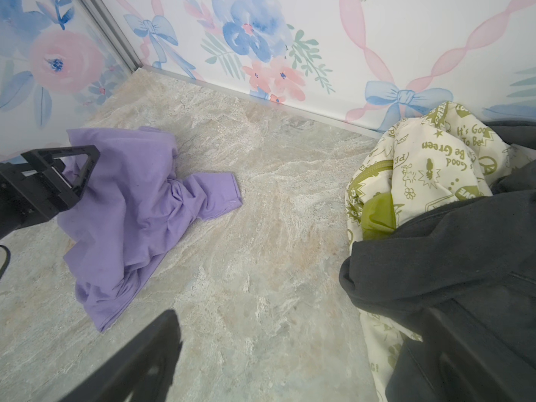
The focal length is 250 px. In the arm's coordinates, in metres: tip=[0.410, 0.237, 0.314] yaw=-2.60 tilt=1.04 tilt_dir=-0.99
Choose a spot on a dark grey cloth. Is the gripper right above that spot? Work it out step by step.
Dark grey cloth: at (508, 256)
Going straight down, the gripper lands at: (313, 344)
Offset right in the image ≈ 0.204 m
Offset up in the image ≈ 0.066 m
Image right, in the arm's axes = (cos(yaw), sin(yaw)) = (cos(-2.60), sin(-2.60)) = (-0.857, -0.516)
Image up, in the arm's axes = (-sin(yaw), cos(yaw)) = (0.516, -0.857)
Move = offset right × image right + offset up × image up = 0.204 × (-0.857, -0.516) + 0.066 × (0.516, -0.857) = (-0.141, -0.162) m
New position = tip + move = (0.410, 0.237) + (-0.141, -0.162) = (0.269, 0.075) m
Length of the move = √((-0.141)² + (-0.162)²) = 0.215 m
Lined up (within 0.02 m)? 0.215 ≥ 0.02, so no
